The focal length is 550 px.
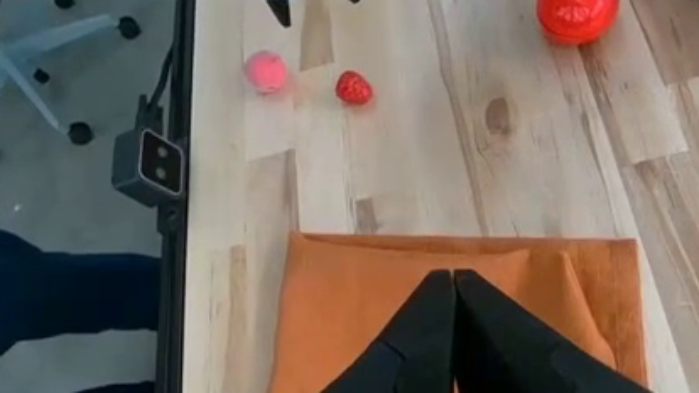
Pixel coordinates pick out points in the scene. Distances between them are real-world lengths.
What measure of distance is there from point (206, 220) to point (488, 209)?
217 millimetres

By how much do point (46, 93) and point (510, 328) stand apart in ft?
7.215

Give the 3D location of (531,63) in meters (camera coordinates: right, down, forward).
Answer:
(0.131, -0.096, 0.384)

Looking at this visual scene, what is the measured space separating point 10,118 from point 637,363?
217.3 cm

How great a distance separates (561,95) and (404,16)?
0.148 metres

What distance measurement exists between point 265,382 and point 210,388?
4.2 cm

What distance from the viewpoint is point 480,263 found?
0.329 m

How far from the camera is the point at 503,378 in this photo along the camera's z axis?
66 millimetres

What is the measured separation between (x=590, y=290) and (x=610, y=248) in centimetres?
2.9

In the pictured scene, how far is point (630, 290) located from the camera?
0.982ft

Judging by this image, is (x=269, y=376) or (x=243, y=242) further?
(x=243, y=242)

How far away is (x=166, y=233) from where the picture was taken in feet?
1.447

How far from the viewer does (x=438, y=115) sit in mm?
396

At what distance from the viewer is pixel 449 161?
0.379 metres

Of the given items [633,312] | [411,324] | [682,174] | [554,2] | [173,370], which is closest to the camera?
[411,324]

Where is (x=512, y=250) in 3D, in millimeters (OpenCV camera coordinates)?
(102, 34, 334)

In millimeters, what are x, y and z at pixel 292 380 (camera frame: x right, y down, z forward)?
(-35, 116, 349)

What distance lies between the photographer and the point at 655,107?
338 millimetres

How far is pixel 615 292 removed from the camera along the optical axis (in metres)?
0.302

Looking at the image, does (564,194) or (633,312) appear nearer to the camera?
(633,312)

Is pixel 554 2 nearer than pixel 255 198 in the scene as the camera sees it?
Yes

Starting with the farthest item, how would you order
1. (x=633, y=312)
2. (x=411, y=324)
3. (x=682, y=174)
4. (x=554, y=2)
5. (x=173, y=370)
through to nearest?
1. (x=173, y=370)
2. (x=554, y=2)
3. (x=682, y=174)
4. (x=633, y=312)
5. (x=411, y=324)

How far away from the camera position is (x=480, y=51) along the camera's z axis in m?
0.404
